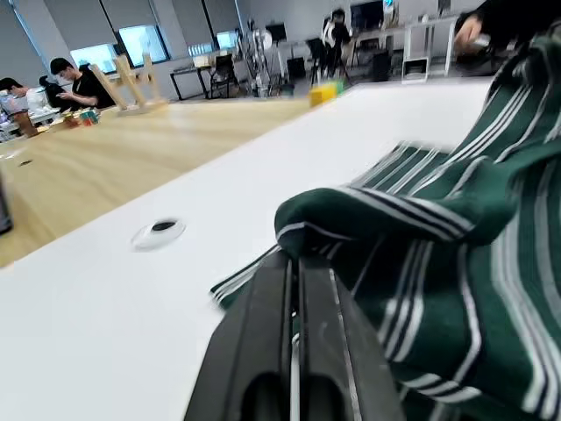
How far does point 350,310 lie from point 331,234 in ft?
0.10

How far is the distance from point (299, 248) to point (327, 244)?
0.039ft

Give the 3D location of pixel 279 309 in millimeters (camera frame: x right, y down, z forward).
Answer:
(-2, 20, 65)

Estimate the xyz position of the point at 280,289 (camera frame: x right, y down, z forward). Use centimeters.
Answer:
(-0.1, 1.6, 7.0)

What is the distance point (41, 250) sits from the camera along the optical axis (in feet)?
1.03

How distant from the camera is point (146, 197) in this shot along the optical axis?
381mm

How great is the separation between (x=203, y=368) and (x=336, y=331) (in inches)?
1.18

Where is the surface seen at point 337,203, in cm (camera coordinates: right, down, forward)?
(1.7, -0.8, 8.8)

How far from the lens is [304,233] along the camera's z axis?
89mm

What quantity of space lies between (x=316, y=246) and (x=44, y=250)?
372mm

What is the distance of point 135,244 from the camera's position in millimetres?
290

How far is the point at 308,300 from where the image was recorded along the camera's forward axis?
0.221 ft

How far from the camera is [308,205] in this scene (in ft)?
0.29

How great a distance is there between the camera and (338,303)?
0.218 ft

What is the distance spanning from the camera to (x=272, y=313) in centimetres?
6.4

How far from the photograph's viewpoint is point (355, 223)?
91mm

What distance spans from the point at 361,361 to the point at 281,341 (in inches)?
0.69
